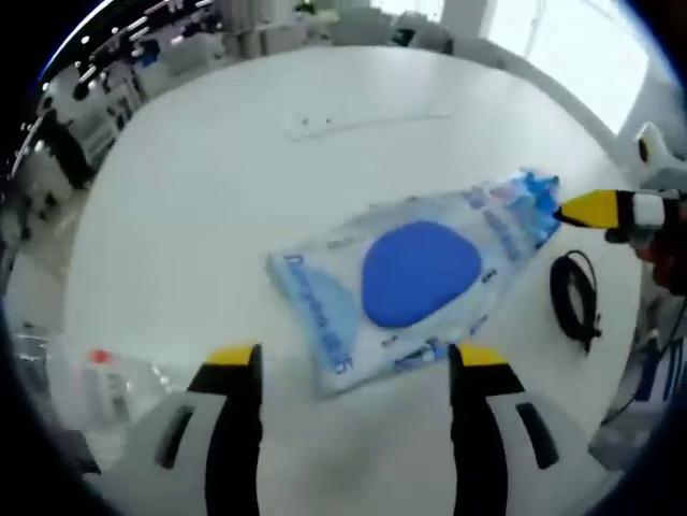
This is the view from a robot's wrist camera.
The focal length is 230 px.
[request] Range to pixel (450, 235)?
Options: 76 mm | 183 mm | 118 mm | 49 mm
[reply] 183 mm
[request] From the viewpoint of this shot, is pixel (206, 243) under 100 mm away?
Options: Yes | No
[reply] No
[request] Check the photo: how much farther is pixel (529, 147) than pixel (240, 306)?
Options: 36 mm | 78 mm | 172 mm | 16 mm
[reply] 172 mm
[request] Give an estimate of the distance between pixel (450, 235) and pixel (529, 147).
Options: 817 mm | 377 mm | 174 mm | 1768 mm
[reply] 377 mm
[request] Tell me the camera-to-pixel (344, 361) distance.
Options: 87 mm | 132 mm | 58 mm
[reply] 132 mm
